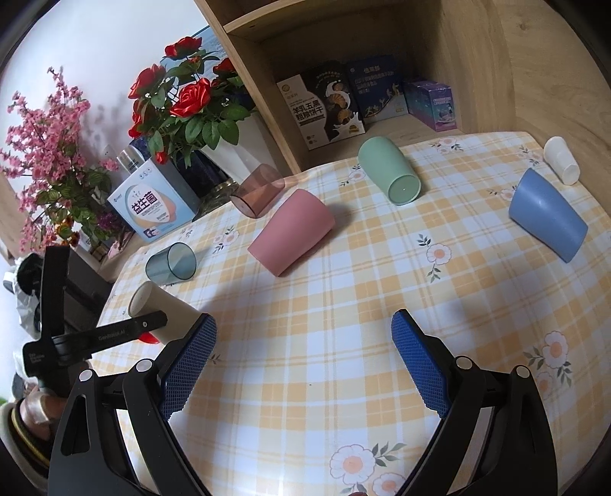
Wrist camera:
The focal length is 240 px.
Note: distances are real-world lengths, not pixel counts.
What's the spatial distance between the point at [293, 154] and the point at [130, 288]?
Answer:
About 21 in.
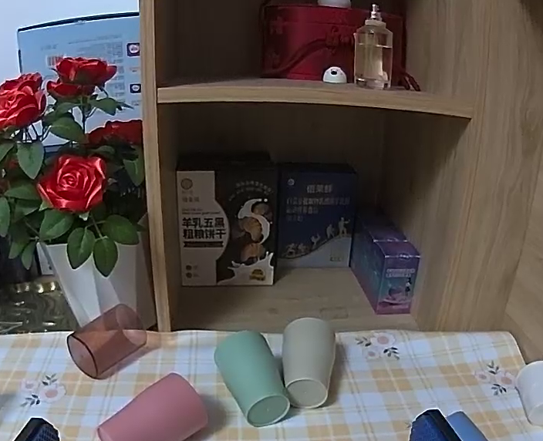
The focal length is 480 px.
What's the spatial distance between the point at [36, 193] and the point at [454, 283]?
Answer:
About 23 in.
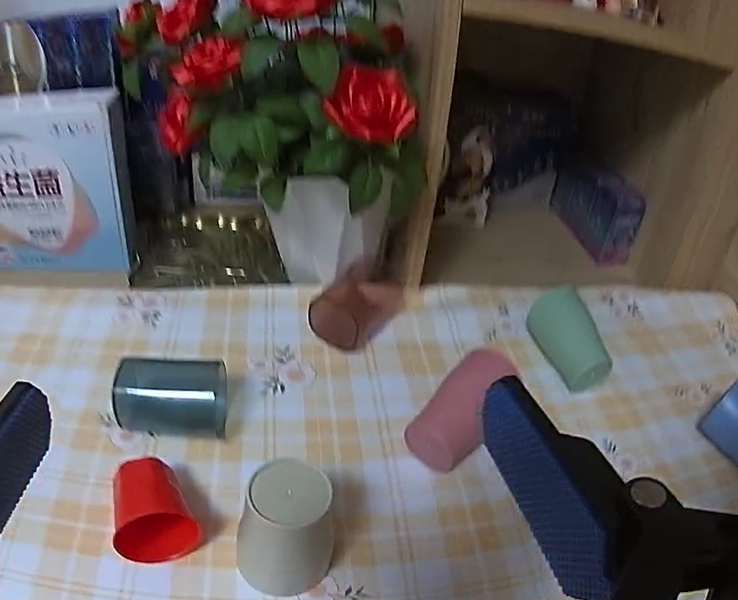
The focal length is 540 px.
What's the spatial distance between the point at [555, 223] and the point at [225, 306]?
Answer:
About 24 in.
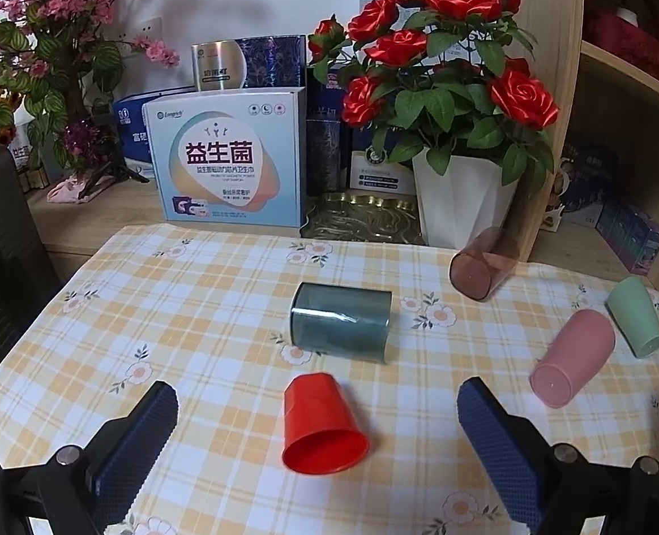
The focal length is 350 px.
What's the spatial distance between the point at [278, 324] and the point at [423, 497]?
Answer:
About 9 in.
